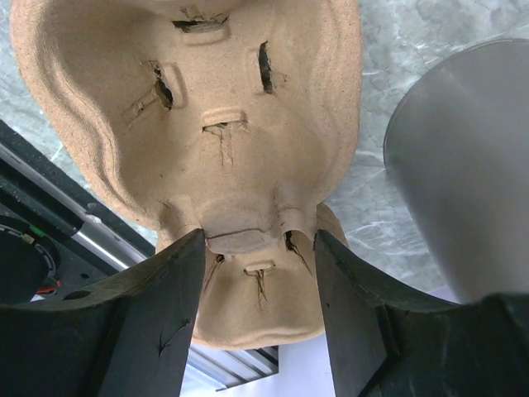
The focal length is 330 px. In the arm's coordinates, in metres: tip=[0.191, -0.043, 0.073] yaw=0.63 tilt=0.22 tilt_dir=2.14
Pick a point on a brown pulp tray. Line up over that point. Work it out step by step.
Brown pulp tray: at (207, 107)
Going straight down, the gripper lands at: (259, 237)
Error right in the picture ≈ -0.024 m
Error up in the picture ≈ 0.046 m
Picture right, in the arm's axes = (cos(yaw), sin(yaw)) = (cos(0.63), sin(0.63)) = (0.808, 0.589)
Picture up, in the arm's axes = (-sin(yaw), cos(yaw)) = (-0.589, 0.808)
Move = error right · picture right + error up · picture up = -0.024 · (0.808, 0.589) + 0.046 · (-0.589, 0.808) = (-0.046, 0.023) m
Goal = tip + move = (0.191, -0.043) + (-0.046, 0.023) = (0.145, -0.020) m
Length of the move = √((-0.046)² + 0.023²) = 0.051 m
Lined up to begin with (within 0.02 m)? 0.051 ≥ 0.02, so no
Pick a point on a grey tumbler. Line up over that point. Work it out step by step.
Grey tumbler: at (463, 165)
Going straight down, the gripper lands at: (259, 237)
Error right in the picture ≈ 0.085 m
Error up in the picture ≈ 0.035 m
Picture right, in the arm's axes = (cos(yaw), sin(yaw)) = (cos(0.63), sin(0.63)) = (0.808, 0.589)
Picture up, in the arm's axes = (-sin(yaw), cos(yaw)) = (-0.589, 0.808)
Move = error right · picture right + error up · picture up = 0.085 · (0.808, 0.589) + 0.035 · (-0.589, 0.808) = (0.048, 0.078) m
Goal = tip + move = (0.191, -0.043) + (0.048, 0.078) = (0.239, 0.035) m
Length of the move = √(0.048² + 0.078²) = 0.092 m
Lined up to begin with (within 0.02 m)? 0.092 ≥ 0.02, so no
